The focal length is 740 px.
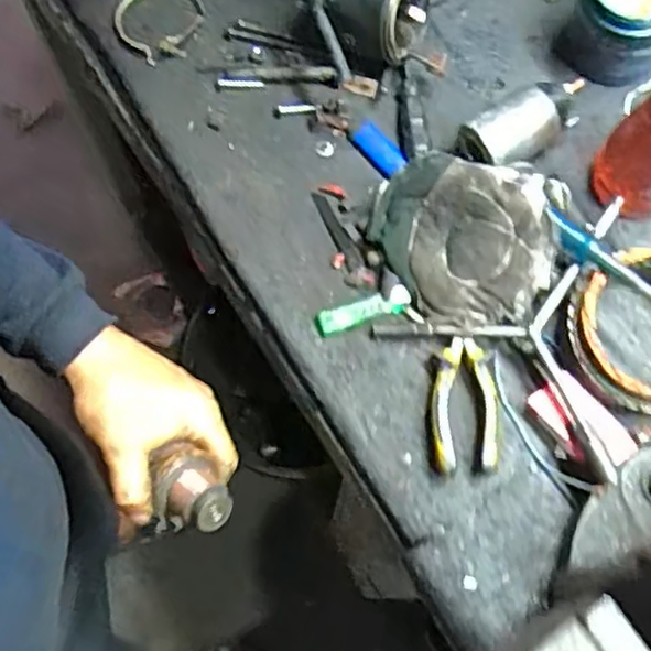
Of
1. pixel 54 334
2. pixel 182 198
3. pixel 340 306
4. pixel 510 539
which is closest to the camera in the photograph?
pixel 54 334

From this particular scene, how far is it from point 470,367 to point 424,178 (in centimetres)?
15.4

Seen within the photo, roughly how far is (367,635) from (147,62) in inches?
35.46

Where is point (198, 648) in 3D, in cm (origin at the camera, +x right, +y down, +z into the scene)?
(-20.6, 52.5, 118.0)

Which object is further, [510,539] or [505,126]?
[505,126]

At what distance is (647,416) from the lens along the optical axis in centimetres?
56.4

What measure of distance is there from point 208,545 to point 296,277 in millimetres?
729

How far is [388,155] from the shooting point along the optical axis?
64.7 cm

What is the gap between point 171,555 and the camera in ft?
4.008

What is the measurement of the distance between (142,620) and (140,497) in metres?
0.840

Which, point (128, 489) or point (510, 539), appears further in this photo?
point (510, 539)

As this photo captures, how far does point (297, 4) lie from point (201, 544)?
2.837 feet

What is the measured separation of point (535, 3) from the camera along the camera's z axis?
2.283ft

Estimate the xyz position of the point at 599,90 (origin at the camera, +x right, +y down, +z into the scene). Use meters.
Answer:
(0.240, -0.205, 0.657)

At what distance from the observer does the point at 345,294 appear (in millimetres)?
628

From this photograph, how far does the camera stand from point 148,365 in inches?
19.29

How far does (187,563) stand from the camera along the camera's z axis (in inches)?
47.78

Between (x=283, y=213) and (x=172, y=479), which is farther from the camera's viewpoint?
(x=283, y=213)

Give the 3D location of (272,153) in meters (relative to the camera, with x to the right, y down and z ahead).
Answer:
(-0.047, -0.152, 0.667)

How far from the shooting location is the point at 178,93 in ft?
2.235

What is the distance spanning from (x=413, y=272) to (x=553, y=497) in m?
0.209

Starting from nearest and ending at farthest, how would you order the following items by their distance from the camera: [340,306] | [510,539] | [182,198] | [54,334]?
[54,334], [510,539], [340,306], [182,198]

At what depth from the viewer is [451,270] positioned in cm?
61.0
